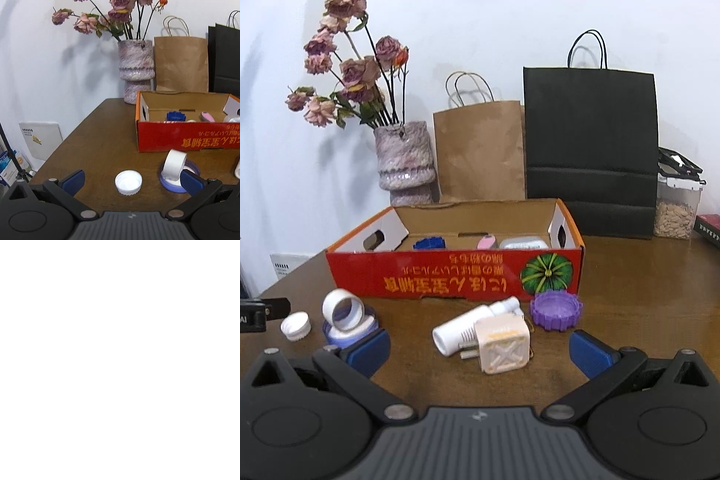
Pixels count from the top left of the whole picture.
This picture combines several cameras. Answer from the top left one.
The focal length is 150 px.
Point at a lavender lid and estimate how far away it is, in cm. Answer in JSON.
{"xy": [165, 181], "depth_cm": 22.2}
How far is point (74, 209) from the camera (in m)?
0.06
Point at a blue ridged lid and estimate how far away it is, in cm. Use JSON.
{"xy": [175, 116], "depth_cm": 40.3}
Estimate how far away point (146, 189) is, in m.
0.23
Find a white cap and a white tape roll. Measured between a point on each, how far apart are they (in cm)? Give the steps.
White cap: at (128, 182), depth ≈ 21.8 cm
White tape roll: at (175, 165), depth ≈ 21.0 cm
Offset in the image plane ≈ 7.4 cm
Depth offset = 21.8 − 21.0 = 0.8 cm
Total distance = √(offset in the image plane² + depth offset²) = √(7.4² + 0.8²) = 7.4 cm
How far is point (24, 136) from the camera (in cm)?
95.0
